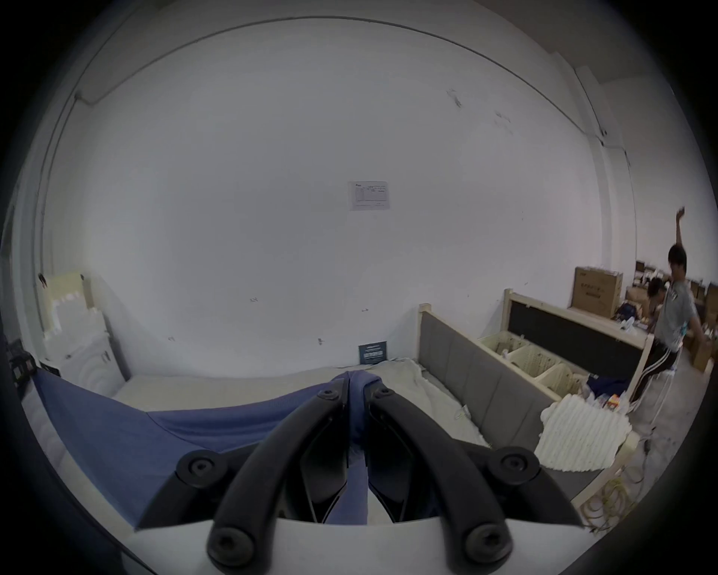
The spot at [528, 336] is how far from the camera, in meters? 1.265 meters
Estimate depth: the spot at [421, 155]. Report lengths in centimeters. 108.8 centimeters
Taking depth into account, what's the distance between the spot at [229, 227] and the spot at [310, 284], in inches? 21.3 inches
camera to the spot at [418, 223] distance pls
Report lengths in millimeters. 1171 millimeters
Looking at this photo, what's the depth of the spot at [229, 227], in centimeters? 95.7 centimeters
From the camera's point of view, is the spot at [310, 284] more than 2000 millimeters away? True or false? False
